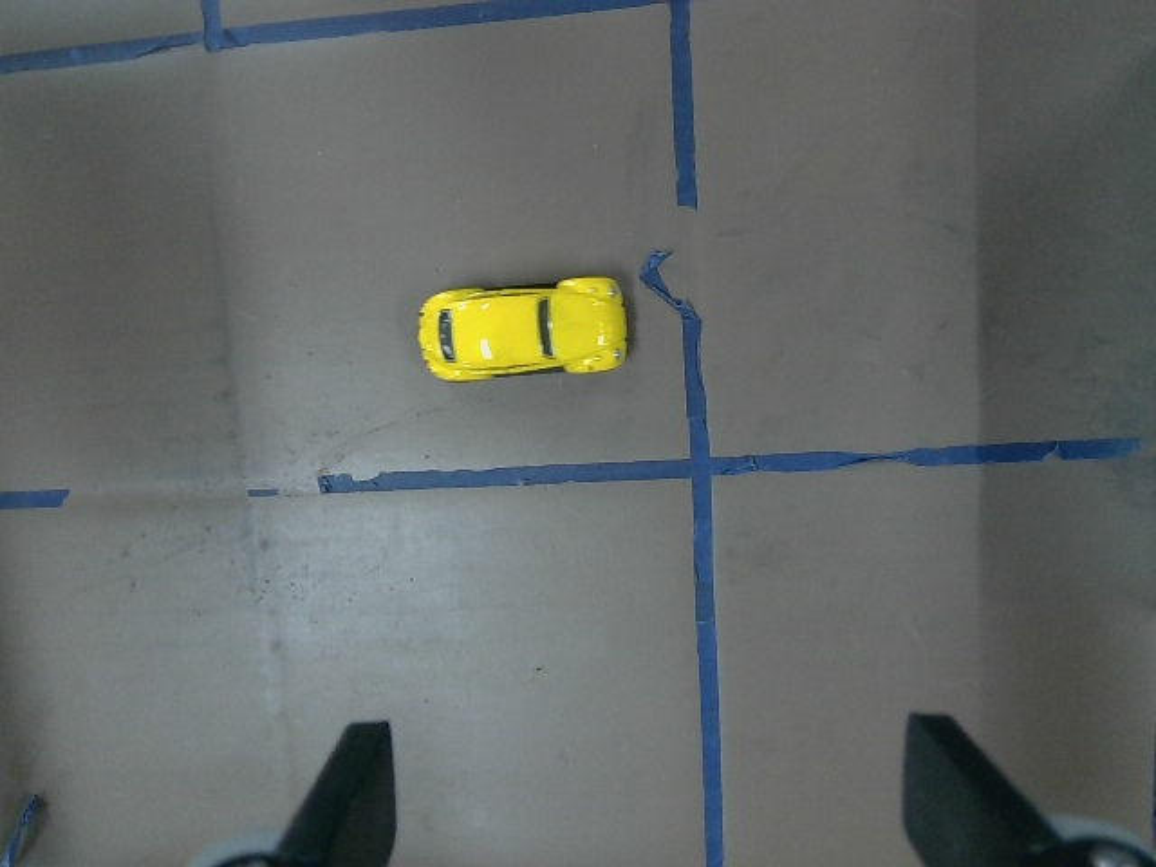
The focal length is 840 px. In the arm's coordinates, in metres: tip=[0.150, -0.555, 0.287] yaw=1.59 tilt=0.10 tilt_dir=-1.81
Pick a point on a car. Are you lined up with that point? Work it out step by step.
Car: pixel (568, 326)
Spot straight below the gripper: (661, 505)
Error right in the image ≈ -0.045 m
Error up in the image ≈ 0.095 m
Image right, in the arm's axes = (cos(yaw), sin(yaw)) = (cos(1.59), sin(1.59)) = (-0.019, 1.000)
Image up, in the arm's axes = (-sin(yaw), cos(yaw)) = (-1.000, -0.019)
Move = error right × image right + error up × image up = -0.045 × (-0.019, 1.000) + 0.095 × (-1.000, -0.019) = (-0.094, -0.047) m
New position = tip + move = (0.150, -0.555) + (-0.094, -0.047) = (0.056, -0.602) m
Length of the move = √((-0.094)² + (-0.047)²) = 0.105 m
Lined up (within 0.02 m)? 0.105 ≥ 0.02, so no
